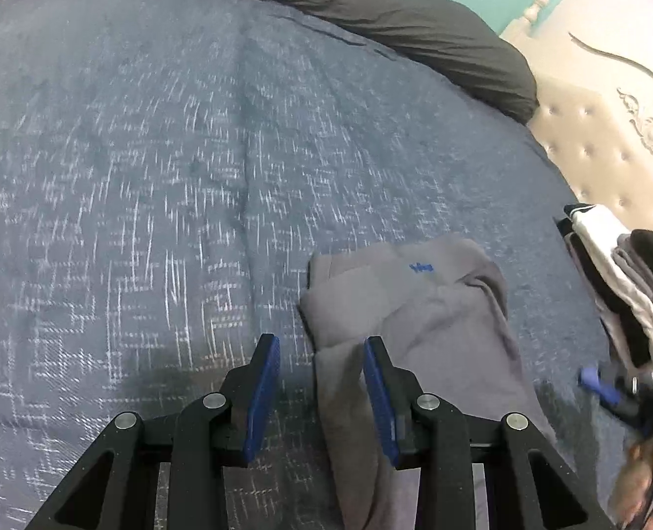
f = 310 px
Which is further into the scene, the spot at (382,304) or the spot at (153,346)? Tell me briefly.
I'd go with the spot at (382,304).
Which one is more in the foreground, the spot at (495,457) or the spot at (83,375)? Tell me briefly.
I'd say the spot at (495,457).
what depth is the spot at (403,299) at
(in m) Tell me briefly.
Maybe 0.179 m.
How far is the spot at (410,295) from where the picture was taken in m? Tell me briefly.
That's 0.184 m.
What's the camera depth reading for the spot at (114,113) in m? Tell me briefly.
The camera is 0.156 m from the spot at (114,113).
